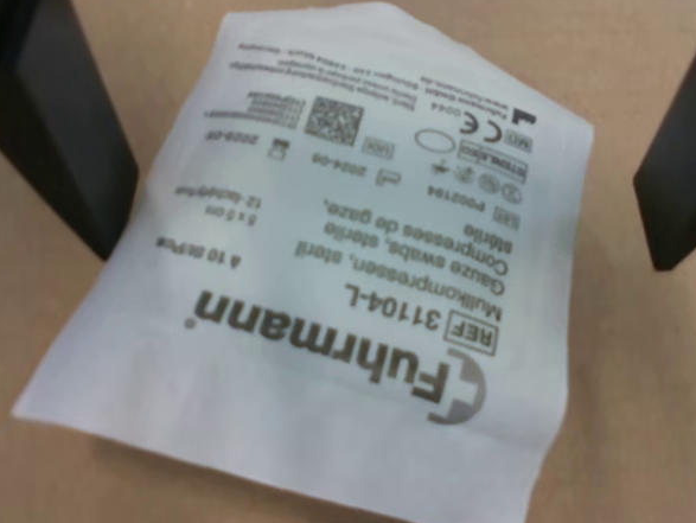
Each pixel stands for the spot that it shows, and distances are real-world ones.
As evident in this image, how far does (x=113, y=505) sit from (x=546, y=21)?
147 millimetres

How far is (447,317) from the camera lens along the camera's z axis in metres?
0.11

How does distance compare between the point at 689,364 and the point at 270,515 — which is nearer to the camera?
the point at 270,515

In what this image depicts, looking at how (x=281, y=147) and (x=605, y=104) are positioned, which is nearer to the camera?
(x=281, y=147)

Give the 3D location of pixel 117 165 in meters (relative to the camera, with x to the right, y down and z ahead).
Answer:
(-0.035, -0.015, 0.114)

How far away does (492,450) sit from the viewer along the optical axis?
0.342 ft

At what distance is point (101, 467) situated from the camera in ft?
0.38

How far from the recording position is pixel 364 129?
0.393ft

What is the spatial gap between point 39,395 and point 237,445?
2.9 cm

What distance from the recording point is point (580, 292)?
144mm

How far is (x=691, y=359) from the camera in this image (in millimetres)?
140

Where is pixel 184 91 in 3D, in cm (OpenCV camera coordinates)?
(-3.4, -3.6, 15.4)

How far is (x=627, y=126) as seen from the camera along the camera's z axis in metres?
0.17

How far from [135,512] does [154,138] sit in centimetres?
7.2

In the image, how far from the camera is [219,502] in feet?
0.38

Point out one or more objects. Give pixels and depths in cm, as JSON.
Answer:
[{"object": "brown cardboard sheet", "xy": [642, 427], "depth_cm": 13.1}, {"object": "white packet", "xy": [321, 282], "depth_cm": 10.6}]

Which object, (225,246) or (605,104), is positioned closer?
(225,246)

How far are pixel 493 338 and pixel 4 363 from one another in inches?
3.08
